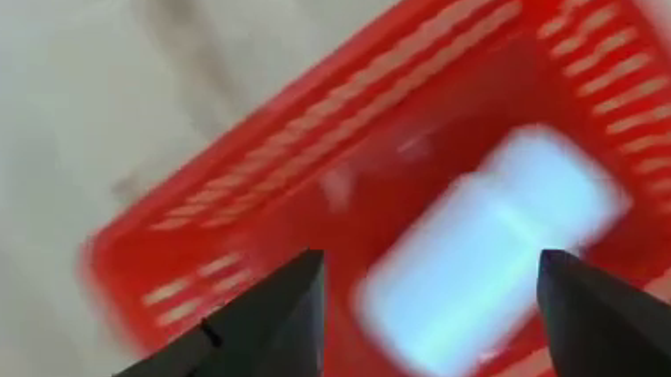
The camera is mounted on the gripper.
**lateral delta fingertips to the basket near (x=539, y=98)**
It comes to 35mm right.

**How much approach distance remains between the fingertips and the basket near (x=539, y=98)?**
84mm in the pointing direction.

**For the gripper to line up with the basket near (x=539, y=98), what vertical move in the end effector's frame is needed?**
Around 16mm up, I think.

